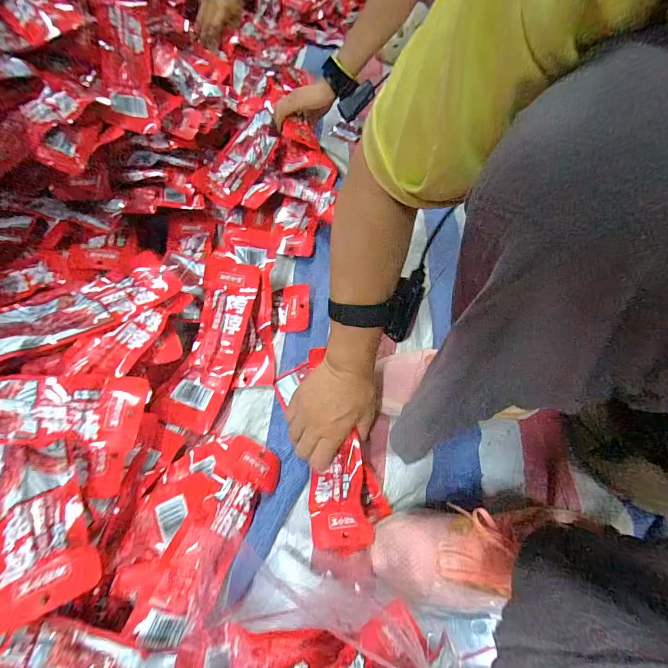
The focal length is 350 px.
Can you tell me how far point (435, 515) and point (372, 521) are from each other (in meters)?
0.08

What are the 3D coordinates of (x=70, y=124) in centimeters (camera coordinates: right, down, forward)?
(-35.3, -28.1, 47.5)

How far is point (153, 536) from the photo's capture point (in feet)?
1.24

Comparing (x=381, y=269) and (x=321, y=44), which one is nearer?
(x=381, y=269)

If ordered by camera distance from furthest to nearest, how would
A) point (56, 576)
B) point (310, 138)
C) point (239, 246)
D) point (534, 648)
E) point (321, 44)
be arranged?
1. point (321, 44)
2. point (310, 138)
3. point (239, 246)
4. point (56, 576)
5. point (534, 648)

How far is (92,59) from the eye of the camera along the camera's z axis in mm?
529

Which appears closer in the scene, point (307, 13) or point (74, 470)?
point (74, 470)

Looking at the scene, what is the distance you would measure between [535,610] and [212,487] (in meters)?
0.33

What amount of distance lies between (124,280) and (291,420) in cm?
28.9

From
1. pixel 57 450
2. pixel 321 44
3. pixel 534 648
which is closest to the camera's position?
pixel 534 648

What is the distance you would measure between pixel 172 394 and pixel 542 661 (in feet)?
1.42

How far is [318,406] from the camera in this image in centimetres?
39.9

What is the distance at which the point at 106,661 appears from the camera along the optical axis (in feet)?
1.03

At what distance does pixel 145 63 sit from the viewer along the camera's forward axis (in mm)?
566

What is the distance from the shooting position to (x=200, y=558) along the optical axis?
0.38 metres

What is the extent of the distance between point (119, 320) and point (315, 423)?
0.28 metres

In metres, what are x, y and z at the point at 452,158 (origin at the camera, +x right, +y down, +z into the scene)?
(0.069, -0.102, 0.205)

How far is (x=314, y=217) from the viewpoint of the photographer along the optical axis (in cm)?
62.9

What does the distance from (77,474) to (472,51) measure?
0.47m

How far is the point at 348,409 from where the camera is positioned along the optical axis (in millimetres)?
398

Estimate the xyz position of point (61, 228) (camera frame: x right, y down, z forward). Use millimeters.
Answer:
(-367, -142, 478)

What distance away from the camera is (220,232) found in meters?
0.64

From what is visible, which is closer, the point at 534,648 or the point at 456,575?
the point at 534,648
